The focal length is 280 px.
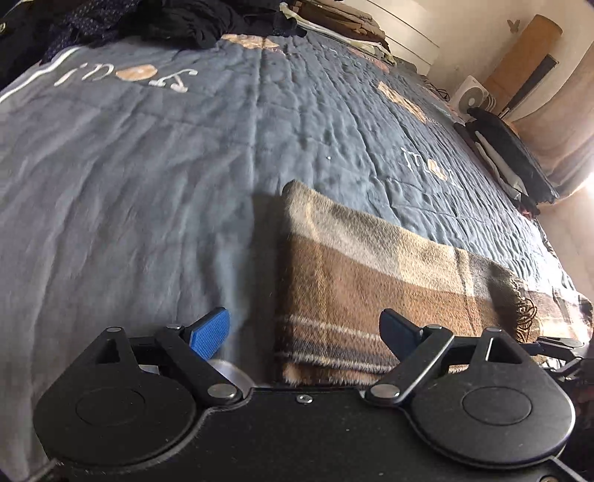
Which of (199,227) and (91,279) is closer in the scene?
(91,279)

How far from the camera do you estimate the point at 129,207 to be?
179 mm

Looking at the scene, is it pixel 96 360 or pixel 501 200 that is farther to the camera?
pixel 501 200

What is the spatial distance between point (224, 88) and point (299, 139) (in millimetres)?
136

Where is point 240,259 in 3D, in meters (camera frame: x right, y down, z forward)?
(-0.046, 0.011, 0.199)

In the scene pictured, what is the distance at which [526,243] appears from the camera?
587 mm

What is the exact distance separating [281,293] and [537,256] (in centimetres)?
80.0

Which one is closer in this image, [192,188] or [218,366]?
[218,366]

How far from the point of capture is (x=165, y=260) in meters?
0.17

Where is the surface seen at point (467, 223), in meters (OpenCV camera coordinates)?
(0.303, -0.039, 0.451)

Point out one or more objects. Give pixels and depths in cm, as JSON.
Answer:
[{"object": "white fan", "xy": [472, 98], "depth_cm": 156.4}, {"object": "scarf", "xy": [371, 281], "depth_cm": 23.1}]

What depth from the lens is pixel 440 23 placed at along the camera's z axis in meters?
1.31

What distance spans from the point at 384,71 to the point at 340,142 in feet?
3.17

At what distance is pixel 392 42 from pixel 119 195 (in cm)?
194.3

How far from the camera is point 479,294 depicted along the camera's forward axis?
12.01 inches

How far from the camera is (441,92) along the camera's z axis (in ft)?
5.61

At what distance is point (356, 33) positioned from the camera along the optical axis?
108.0 cm

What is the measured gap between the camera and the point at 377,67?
40.15 inches
